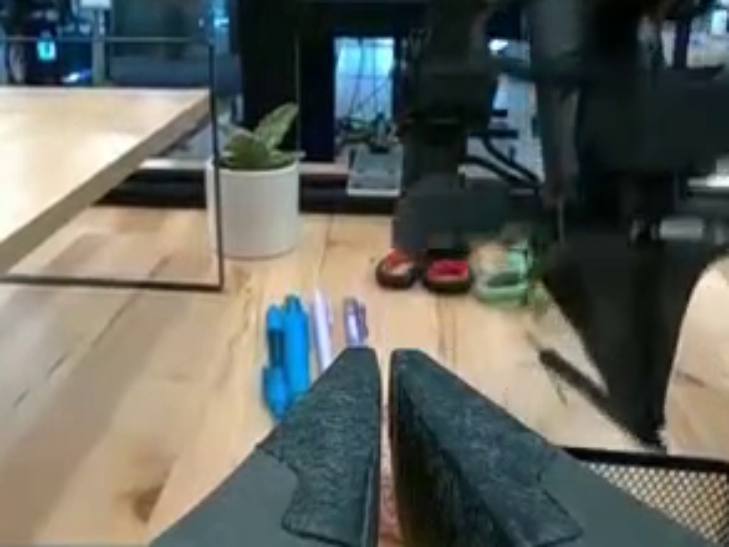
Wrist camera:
How long is the small potted plant, measured along its longest visible side? Roughly is fine. -> 105 mm.
